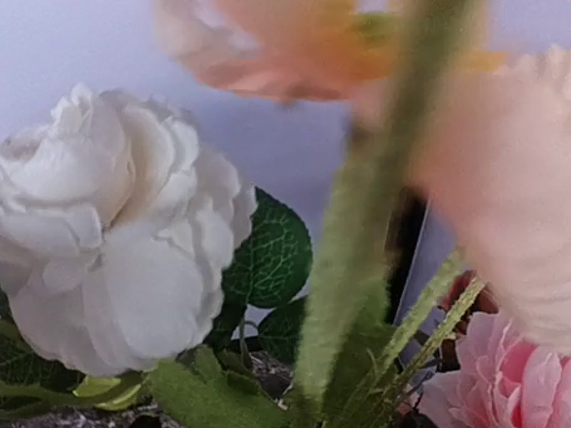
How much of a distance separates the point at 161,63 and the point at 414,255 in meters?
0.372

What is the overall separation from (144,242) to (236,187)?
0.078 ft

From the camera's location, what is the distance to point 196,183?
0.280 ft

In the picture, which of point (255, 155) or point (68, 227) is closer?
point (68, 227)

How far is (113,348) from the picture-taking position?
80 millimetres

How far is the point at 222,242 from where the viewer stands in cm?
8.8

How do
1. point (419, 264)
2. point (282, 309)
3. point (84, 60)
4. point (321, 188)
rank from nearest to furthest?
point (282, 309) → point (84, 60) → point (321, 188) → point (419, 264)

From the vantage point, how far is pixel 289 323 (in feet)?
0.456

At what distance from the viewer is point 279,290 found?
5.21 inches

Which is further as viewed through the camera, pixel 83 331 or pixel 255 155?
pixel 255 155

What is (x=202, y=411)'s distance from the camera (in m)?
0.091

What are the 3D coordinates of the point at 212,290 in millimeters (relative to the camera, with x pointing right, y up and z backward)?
(-15, -16, -87)

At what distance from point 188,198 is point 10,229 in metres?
0.037

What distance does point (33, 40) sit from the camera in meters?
0.298

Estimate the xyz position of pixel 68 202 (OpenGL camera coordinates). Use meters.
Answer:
(-0.040, 0.002, -0.072)

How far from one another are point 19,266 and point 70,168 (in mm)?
23

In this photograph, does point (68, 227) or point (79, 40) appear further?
point (79, 40)

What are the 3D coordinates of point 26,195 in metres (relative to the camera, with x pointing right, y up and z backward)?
(-0.048, 0.004, -0.071)

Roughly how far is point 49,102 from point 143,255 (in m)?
0.332

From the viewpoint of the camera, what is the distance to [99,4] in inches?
11.74

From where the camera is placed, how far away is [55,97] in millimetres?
334

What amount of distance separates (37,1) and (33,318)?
31.8cm

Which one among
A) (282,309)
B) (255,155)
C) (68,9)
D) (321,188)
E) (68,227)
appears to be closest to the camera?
(68,227)
